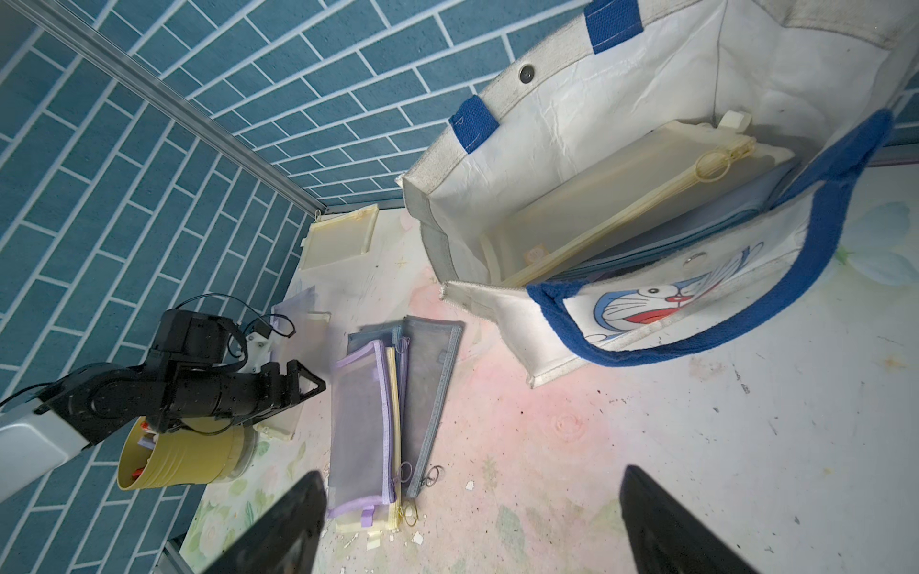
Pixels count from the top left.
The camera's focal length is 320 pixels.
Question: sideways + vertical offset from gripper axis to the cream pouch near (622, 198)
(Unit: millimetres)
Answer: right: 145, up: 31

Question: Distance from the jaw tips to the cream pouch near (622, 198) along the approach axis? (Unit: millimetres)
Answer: 245

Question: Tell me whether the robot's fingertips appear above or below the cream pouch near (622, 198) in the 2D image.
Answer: below

